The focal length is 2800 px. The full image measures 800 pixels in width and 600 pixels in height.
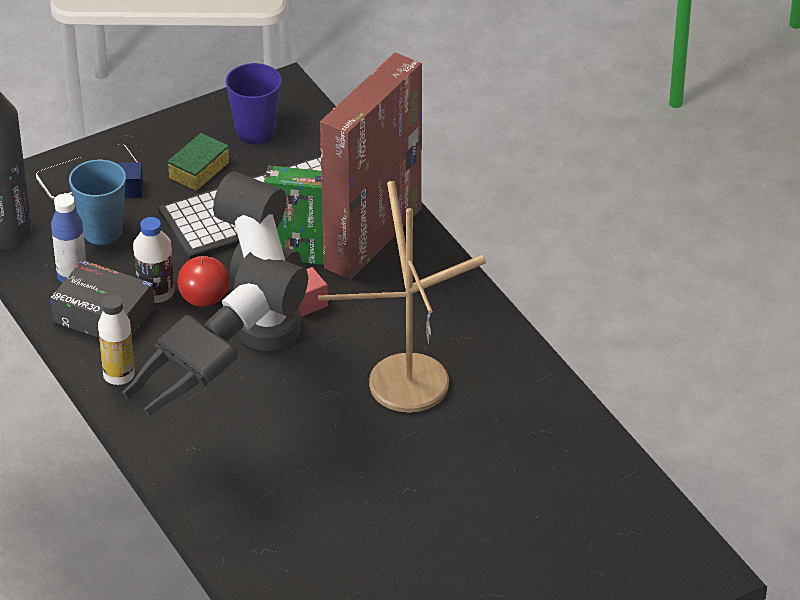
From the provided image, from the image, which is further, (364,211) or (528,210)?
(528,210)

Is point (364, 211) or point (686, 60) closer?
point (364, 211)

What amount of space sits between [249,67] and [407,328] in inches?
26.93

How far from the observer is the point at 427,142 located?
564.6 cm

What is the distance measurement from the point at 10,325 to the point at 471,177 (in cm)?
97.0

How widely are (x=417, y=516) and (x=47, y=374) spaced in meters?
1.379

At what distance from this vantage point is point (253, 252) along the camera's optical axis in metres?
3.980

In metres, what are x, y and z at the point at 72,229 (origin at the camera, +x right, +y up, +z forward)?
(-0.497, 0.107, 4.251)

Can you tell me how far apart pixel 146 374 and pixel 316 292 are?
0.390 meters

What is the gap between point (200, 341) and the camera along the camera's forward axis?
3.942 meters

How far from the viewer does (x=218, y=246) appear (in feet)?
14.332

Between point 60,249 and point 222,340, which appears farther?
point 60,249

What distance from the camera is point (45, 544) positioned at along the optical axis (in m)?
4.851

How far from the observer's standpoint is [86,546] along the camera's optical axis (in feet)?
15.903

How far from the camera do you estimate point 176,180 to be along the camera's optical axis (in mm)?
4498

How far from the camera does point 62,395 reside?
201.50 inches

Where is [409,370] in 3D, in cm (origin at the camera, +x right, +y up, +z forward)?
(1.4, -10.4, 413.2)
